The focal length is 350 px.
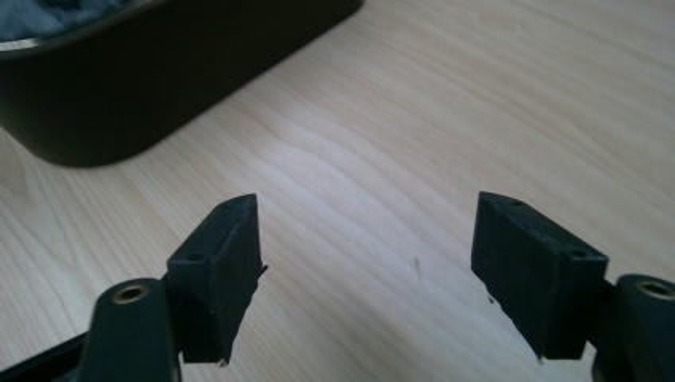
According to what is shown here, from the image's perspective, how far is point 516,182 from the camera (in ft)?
0.584

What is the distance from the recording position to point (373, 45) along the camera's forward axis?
0.235 meters

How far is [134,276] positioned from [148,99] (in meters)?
0.081

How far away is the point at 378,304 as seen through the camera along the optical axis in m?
0.142

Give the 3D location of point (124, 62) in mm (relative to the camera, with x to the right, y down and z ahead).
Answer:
(-88, -54, 143)

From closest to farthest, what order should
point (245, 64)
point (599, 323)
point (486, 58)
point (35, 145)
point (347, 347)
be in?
point (599, 323) → point (347, 347) → point (35, 145) → point (245, 64) → point (486, 58)

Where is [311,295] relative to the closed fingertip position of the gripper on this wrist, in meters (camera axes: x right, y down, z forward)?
(-0.019, 0.034, 0.031)

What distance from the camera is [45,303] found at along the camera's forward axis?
5.38 inches

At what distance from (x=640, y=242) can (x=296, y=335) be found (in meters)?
0.165

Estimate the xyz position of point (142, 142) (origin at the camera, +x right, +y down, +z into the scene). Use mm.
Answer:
(-98, -25, 174)

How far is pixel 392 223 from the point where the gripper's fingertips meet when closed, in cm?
5.3

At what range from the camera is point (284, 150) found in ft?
0.599

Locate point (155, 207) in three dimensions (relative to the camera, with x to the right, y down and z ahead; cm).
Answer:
(-8.5, 0.7, 16.1)

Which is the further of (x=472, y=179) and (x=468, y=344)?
(x=472, y=179)

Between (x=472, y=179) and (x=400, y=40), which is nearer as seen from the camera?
(x=472, y=179)

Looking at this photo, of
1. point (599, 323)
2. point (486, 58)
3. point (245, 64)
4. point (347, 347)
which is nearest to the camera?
point (599, 323)

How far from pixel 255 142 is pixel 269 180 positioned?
26 millimetres

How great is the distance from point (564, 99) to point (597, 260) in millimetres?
188

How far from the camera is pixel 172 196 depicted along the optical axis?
16.5cm

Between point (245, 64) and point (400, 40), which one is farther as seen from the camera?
point (400, 40)

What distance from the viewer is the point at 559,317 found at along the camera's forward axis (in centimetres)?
6.9

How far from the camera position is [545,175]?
0.181 metres

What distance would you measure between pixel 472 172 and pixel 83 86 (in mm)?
181

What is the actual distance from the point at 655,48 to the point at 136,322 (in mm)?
346

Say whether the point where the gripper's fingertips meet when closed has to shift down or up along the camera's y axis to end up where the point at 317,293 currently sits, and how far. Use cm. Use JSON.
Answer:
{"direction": "down", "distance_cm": 3.4}

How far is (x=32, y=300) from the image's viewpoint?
0.137 meters

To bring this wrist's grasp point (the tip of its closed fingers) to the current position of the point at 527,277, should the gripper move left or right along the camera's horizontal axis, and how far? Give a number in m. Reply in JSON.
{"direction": "right", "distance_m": 0.033}
